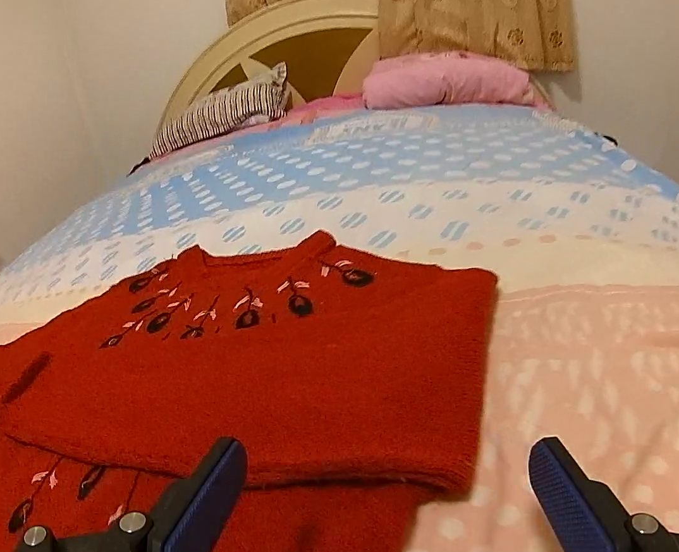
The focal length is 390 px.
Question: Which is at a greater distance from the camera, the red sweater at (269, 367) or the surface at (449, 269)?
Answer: The surface at (449, 269), it's more distant.

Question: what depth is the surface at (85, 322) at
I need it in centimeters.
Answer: 33.8 cm from the camera.

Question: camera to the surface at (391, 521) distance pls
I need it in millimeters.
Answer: Close to 126 mm.

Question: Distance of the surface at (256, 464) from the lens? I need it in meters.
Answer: Approximately 0.155 m.

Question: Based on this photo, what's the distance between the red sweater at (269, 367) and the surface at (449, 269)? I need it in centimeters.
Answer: I'd say 15.1 cm.

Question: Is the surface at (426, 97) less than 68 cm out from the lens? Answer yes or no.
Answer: No.

